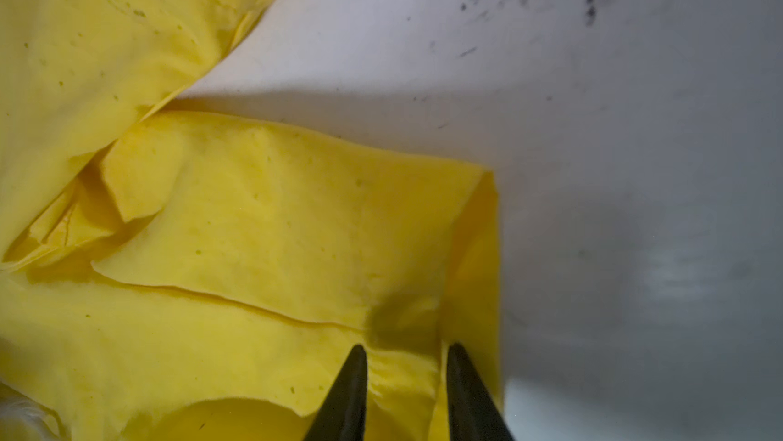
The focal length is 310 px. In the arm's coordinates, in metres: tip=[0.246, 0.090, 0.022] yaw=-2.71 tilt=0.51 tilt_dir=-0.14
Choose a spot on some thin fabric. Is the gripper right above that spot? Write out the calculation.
Thin fabric: at (193, 251)
Where the gripper would land: (406, 356)
Gap right in the picture: about -0.085 m
Gap up in the picture: about 0.021 m
Picture right, in the arm's axes = (cos(yaw), sin(yaw)) = (cos(-2.71), sin(-2.71)) = (-0.908, -0.418)
Picture up, in the arm's axes = (-sin(yaw), cos(yaw)) = (0.418, -0.908)
Move = gap right * picture right + gap up * picture up = -0.085 * (-0.908, -0.418) + 0.021 * (0.418, -0.908) = (0.086, 0.016) m
Target = tip + move = (0.246, 0.090) + (0.086, 0.016) = (0.332, 0.106) m
Distance to move = sqrt(0.086^2 + 0.016^2) = 0.087 m
Lined up (within 0.02 m)? 0.087 >= 0.02, so no
